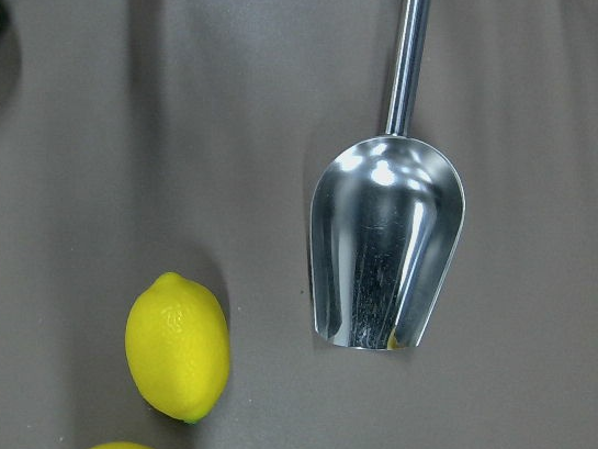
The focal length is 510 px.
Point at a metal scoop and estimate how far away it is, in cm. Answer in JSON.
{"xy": [386, 209], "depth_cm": 32.7}
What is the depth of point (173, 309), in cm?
30.4
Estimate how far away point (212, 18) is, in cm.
36.7
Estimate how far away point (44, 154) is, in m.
0.363
